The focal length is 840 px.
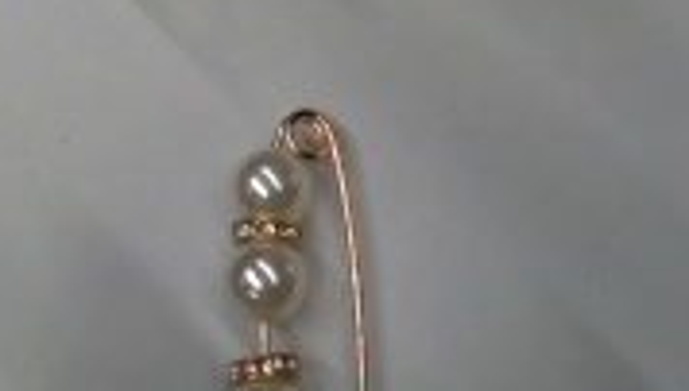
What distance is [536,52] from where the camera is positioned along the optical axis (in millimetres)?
128

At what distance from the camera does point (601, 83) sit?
127mm

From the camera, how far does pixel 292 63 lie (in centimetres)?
12.8

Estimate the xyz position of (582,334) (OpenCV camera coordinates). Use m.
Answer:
(0.031, 0.019, 0.117)

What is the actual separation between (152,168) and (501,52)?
0.177 ft

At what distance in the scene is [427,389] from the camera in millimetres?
115

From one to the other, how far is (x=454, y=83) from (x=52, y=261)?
0.07m

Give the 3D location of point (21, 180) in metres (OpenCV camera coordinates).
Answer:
(-0.050, -0.002, 0.124)

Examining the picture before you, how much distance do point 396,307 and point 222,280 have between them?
2.5 centimetres

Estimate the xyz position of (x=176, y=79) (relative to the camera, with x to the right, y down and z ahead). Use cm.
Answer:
(-2.6, -1.8, 12.8)

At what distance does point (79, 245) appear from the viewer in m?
0.12

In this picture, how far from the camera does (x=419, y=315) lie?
118 millimetres

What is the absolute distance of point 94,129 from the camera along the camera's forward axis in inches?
4.97

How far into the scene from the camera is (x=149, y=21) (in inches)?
5.15

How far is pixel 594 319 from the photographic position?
117mm

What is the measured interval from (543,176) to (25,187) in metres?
0.08

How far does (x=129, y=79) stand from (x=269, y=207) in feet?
0.10
